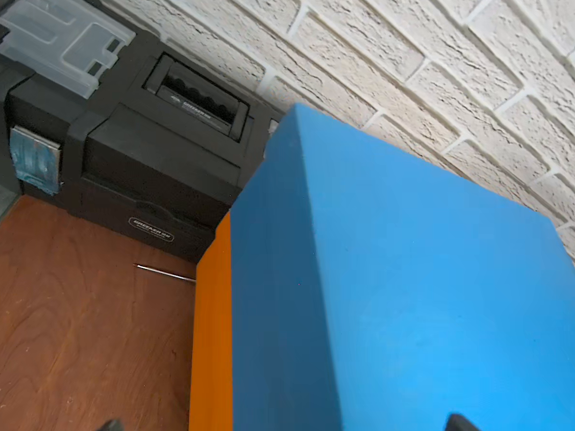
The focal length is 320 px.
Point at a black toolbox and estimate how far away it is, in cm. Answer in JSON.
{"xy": [152, 145], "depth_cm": 35.6}
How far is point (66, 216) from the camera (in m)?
0.440
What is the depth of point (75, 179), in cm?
37.6
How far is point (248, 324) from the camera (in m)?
0.217
